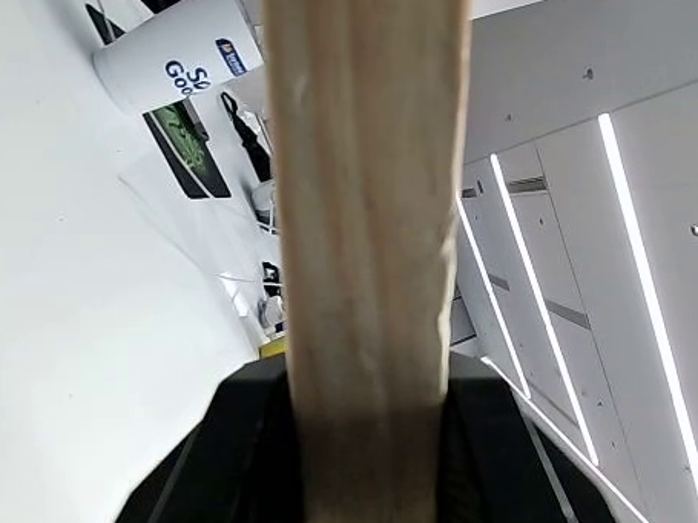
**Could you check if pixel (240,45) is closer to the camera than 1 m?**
yes

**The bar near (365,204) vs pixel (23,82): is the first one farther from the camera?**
no

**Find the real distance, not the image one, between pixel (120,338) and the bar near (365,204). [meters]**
0.298

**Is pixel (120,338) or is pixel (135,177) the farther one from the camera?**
pixel (135,177)

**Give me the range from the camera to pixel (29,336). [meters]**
0.235

